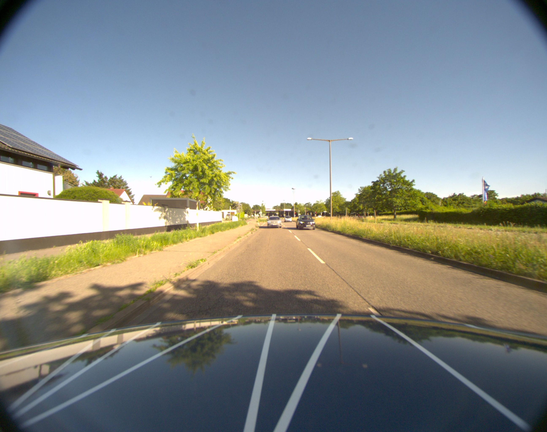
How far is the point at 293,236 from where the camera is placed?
15.6m

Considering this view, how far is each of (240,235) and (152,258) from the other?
844 centimetres

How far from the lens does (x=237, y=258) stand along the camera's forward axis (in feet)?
26.0

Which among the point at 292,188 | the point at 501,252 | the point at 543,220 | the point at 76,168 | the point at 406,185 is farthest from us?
the point at 292,188

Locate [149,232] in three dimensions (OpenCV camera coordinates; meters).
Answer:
(-8.65, 0.97, 13.33)

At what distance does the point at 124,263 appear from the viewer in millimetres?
5955

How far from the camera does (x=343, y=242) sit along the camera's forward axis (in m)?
11.8

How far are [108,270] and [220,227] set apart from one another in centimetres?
1217

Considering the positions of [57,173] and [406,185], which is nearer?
[57,173]

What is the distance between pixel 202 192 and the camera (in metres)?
13.1

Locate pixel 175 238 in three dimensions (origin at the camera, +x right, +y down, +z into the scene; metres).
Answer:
(-5.03, 1.04, 9.79)

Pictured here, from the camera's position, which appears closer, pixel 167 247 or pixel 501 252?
pixel 501 252

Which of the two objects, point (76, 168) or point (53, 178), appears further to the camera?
point (76, 168)

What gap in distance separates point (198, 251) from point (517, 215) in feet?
113

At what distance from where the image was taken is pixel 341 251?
8832 millimetres

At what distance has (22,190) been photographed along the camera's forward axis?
10908 mm

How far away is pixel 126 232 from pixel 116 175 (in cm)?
8036

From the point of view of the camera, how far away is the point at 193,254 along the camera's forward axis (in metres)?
7.81

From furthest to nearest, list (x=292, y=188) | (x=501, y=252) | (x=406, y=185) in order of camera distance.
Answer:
(x=292, y=188)
(x=406, y=185)
(x=501, y=252)

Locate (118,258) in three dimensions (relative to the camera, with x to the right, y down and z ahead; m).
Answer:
(-4.87, 1.26, 6.00)

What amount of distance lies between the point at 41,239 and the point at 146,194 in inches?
3157

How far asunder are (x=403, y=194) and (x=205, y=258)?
49.2 m

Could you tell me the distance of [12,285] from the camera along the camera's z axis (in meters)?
3.83
